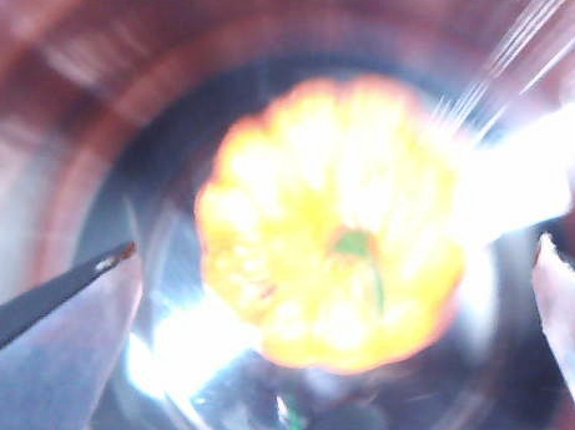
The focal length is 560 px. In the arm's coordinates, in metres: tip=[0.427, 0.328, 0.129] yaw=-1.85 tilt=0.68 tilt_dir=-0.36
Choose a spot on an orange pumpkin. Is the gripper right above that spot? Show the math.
Orange pumpkin: at (331, 226)
Spot straight below the gripper: (334, 263)
Offset right in the image ≈ -0.001 m
Offset up in the image ≈ 0.009 m
Image right, in the arm's axes = (cos(yaw), sin(yaw)) = (cos(-1.85), sin(-1.85)) = (-0.276, -0.961)
Image up, in the arm's axes = (-sin(yaw), cos(yaw)) = (0.961, -0.276)
Move = offset right × image right + offset up × image up = -0.001 × (-0.276, -0.961) + 0.009 × (0.961, -0.276) = (0.009, -0.002) m
New position = tip + move = (0.427, 0.328) + (0.009, -0.002) = (0.436, 0.326) m
Distance to move = √(0.009² + (-0.002)²) = 0.009 m
Lined up (within 0.02 m)? 0.009 < 0.02, so yes
